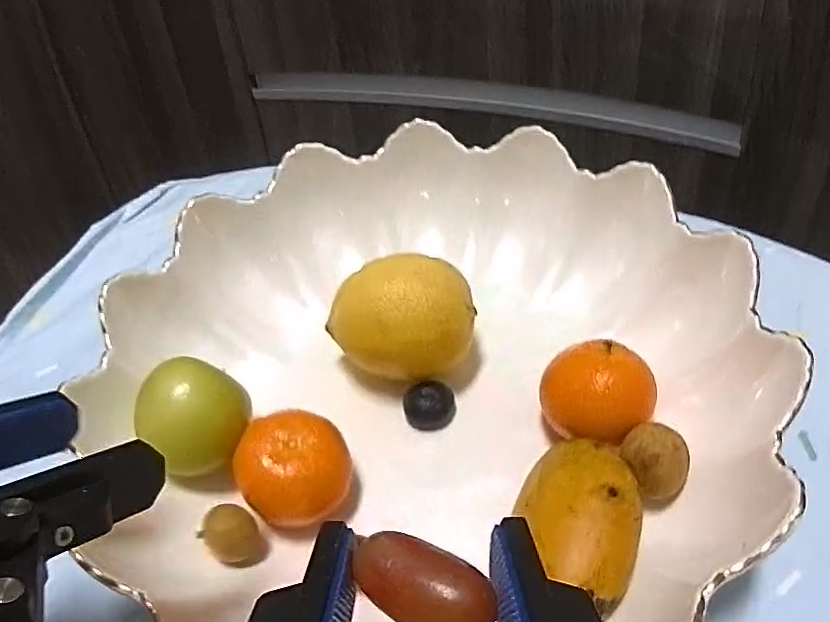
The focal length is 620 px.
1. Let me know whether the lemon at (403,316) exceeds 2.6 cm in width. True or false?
True
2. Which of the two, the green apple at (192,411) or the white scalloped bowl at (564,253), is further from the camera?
white scalloped bowl
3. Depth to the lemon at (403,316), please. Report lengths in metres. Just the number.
0.241
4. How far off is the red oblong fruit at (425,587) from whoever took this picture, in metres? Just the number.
0.107
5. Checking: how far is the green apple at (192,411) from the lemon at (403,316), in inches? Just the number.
3.5
